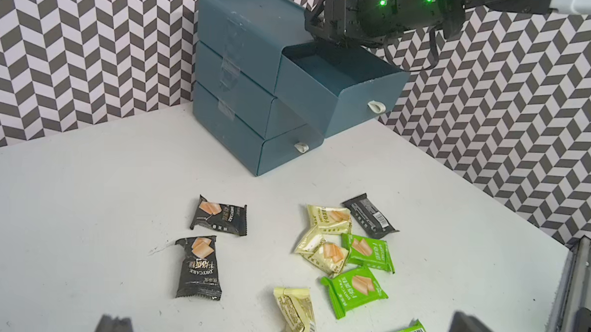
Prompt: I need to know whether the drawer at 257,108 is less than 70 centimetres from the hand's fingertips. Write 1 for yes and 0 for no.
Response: 1

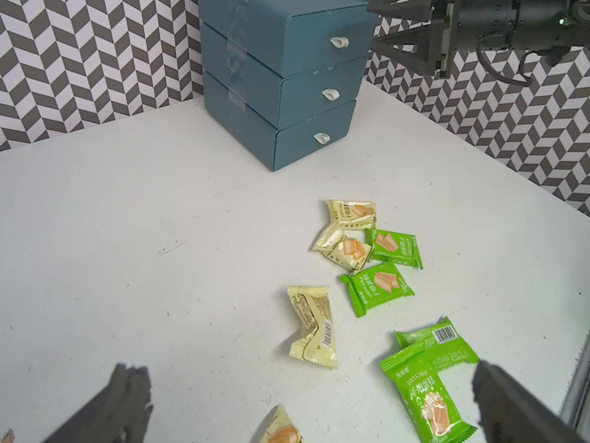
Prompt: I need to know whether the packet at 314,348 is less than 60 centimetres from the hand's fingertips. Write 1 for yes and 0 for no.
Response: 1

